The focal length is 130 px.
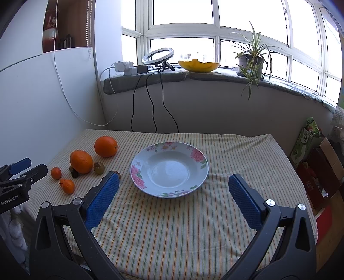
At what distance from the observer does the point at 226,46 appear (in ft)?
3.29

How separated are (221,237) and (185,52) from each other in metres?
1.39

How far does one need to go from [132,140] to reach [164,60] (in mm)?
519

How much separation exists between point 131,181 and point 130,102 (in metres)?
0.42

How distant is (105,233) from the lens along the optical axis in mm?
175

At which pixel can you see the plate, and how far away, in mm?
(138, 172), 290 mm

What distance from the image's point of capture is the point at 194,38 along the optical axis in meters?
1.01

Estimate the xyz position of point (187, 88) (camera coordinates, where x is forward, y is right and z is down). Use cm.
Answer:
(53.9, 6.1, -20.5)

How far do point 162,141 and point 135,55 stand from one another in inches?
42.97

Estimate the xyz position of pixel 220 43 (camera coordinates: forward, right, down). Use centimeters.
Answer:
(98.5, 46.1, -89.8)

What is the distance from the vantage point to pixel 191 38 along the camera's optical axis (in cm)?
102.4

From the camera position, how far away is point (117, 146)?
0.38 meters

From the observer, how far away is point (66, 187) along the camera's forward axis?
230mm

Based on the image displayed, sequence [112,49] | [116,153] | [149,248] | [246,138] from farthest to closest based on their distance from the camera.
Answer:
[112,49] → [246,138] → [116,153] → [149,248]

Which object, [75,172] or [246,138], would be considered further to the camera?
[246,138]

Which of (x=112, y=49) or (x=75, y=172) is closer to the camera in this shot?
(x=75, y=172)

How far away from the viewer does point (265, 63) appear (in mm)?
401

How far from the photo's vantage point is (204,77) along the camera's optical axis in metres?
0.51
